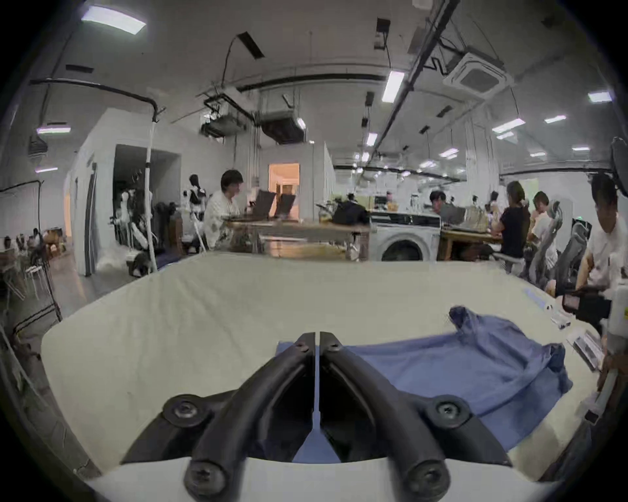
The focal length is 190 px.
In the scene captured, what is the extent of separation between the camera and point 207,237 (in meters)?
1.589

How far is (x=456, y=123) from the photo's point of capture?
4367mm

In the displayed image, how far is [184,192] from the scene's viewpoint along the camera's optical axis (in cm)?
282.0

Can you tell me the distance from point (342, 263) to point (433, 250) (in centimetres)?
84.2

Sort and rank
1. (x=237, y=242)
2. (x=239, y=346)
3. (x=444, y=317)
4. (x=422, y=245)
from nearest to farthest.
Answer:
(x=239, y=346)
(x=444, y=317)
(x=422, y=245)
(x=237, y=242)

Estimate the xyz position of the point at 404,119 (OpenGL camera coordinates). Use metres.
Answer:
(3.786, 5.589, -5.954)

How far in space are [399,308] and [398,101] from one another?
5034mm

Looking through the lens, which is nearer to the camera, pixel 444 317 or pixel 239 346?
pixel 239 346

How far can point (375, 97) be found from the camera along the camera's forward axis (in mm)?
5072

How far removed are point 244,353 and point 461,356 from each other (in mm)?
443

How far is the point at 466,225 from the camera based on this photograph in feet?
4.124

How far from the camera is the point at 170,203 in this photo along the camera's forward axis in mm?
3317

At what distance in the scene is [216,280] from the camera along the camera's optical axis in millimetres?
663

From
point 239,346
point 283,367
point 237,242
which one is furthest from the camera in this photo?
point 237,242

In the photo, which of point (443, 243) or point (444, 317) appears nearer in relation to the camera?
point (444, 317)

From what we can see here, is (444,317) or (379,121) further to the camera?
(379,121)

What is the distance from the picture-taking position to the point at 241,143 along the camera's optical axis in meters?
5.169

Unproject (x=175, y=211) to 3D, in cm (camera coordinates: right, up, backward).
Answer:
(-318.8, 91.5, -345.4)

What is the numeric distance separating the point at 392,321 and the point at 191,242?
3667 mm

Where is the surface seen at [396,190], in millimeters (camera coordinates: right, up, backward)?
(3609, 2687, -7417)

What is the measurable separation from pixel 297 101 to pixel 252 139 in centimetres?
222.2

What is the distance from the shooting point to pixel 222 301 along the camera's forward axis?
50.6 centimetres

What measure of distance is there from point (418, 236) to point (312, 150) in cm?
554.4
